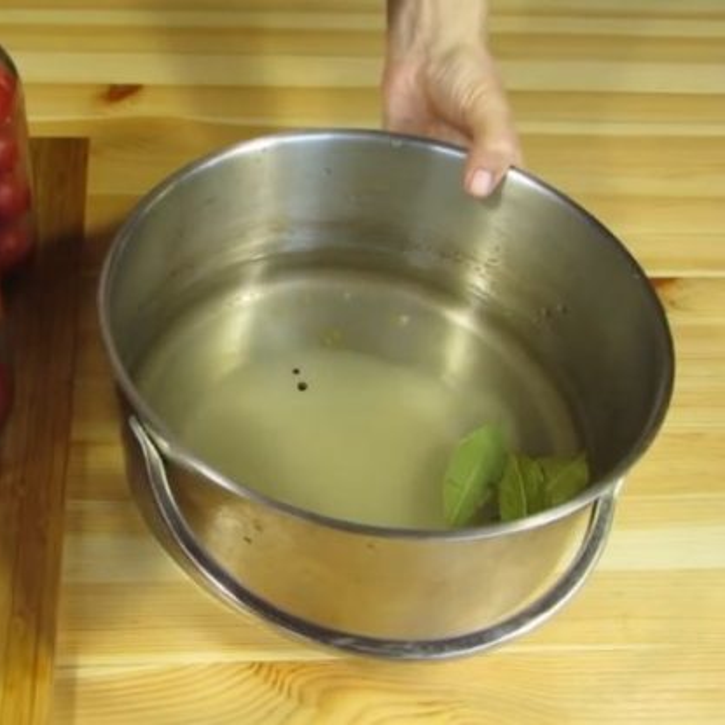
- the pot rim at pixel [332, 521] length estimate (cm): 22.1
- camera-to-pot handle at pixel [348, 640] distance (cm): 69.4
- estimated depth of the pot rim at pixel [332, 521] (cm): 62.0
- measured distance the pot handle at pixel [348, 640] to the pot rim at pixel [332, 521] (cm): 9.4
